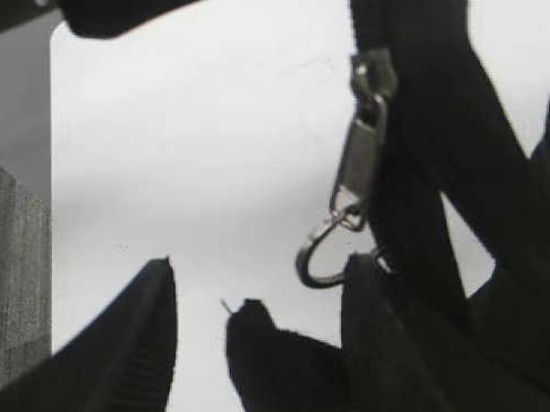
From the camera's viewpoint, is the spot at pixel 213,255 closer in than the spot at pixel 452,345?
no
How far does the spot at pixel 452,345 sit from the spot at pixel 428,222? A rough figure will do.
31 millimetres
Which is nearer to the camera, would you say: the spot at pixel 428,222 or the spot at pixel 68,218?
the spot at pixel 428,222
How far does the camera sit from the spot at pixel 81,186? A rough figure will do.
419 millimetres
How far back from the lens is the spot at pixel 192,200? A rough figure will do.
377 millimetres
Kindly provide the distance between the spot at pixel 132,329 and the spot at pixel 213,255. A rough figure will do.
263 millimetres
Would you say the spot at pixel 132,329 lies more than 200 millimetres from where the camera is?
no
